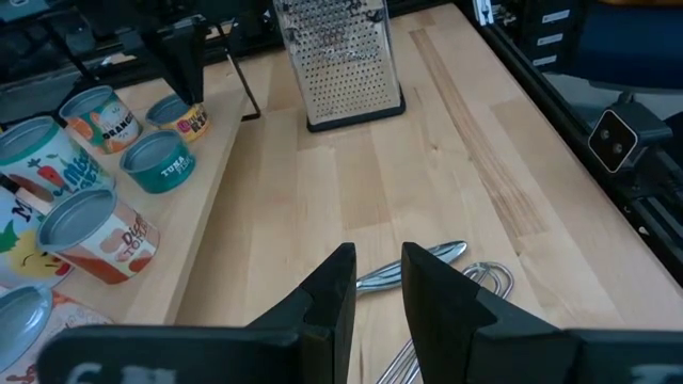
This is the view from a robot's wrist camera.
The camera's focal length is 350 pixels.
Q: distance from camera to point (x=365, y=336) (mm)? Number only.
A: 263
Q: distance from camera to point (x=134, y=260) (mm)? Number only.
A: 285
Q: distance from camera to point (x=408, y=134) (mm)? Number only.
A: 403
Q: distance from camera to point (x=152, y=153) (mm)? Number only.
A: 357
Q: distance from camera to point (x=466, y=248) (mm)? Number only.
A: 293
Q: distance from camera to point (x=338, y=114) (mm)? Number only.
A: 431
